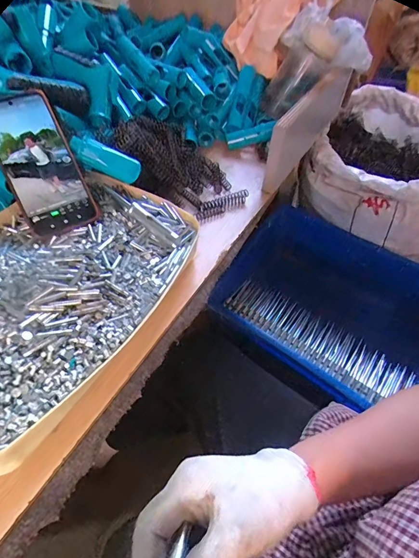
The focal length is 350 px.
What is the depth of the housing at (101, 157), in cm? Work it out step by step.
Endpoints: (69, 141), (138, 177)
Physical size ≈ 9.6 cm
Apparent size = √((138 − 69)² + (177 − 141)²) = 78 px
Depth = focal length × physical size / apparent size = 350 × 9.6 / 78 = 43.1 cm
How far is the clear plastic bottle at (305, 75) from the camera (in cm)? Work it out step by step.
Endpoints: (334, 35), (262, 110)
Physical size ≈ 18.0 cm
Apparent size = √((334 − 262)² + (110 − 35)²) = 104 px
Depth = focal length × physical size / apparent size = 350 × 18.0 / 104 = 60.6 cm
